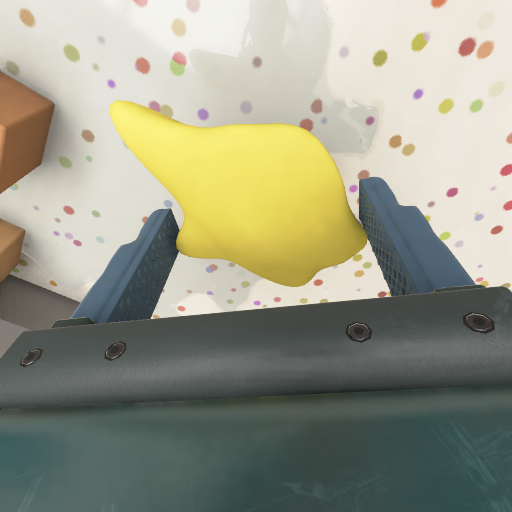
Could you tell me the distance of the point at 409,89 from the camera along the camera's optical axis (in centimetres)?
18.3

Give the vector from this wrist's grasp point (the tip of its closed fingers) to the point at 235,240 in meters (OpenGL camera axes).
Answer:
(-0.013, -0.015, 0.018)

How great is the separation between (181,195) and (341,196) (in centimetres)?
6.8

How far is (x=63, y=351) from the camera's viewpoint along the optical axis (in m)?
0.069

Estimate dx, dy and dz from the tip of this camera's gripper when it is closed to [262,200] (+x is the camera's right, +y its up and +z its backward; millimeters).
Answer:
(-1, 1, 24)

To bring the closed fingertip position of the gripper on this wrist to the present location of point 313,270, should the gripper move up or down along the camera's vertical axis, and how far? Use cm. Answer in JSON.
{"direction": "down", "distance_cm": 2.8}

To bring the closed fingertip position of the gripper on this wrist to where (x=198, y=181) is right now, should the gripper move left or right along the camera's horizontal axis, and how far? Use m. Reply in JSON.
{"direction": "left", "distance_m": 0.026}

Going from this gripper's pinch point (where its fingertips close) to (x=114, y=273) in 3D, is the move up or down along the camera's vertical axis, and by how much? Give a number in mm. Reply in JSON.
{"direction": "down", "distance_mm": 28}

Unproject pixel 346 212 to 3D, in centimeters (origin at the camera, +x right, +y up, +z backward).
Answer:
(4.1, 1.9, -13.9)

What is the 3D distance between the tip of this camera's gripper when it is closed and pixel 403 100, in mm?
117

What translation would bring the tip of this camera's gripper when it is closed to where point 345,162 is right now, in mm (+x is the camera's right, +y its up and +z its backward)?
(58, 43, -62)

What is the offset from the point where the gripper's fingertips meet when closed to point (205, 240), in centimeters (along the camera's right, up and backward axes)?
(-2.7, -1.4, 1.1)

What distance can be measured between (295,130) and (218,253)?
0.063m

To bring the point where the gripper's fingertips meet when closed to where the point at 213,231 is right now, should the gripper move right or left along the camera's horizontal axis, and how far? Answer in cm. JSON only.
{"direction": "left", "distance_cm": 2.2}

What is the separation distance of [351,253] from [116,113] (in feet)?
0.383

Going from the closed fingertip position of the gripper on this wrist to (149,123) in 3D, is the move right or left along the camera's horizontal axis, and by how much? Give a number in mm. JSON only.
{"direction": "left", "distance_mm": 43}

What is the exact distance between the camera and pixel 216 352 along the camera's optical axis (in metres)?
0.061

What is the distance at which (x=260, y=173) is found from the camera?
0.121m

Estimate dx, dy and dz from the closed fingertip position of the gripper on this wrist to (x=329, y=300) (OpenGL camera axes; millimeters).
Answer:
(68, -65, -152)

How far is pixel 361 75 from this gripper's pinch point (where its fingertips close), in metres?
0.105
